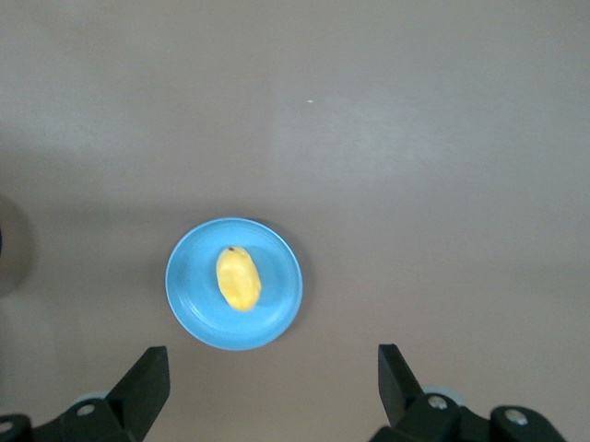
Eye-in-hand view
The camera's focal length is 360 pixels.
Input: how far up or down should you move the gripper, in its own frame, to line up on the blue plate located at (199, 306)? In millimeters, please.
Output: down by 107 mm
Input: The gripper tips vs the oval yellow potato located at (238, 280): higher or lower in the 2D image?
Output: lower
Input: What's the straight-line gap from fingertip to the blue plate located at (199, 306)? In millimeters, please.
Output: 397 mm
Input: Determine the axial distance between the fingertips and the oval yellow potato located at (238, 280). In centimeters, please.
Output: 29.6 cm
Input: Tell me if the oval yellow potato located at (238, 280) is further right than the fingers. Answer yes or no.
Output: no
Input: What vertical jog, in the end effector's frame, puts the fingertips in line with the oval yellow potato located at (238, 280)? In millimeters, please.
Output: down by 50 mm
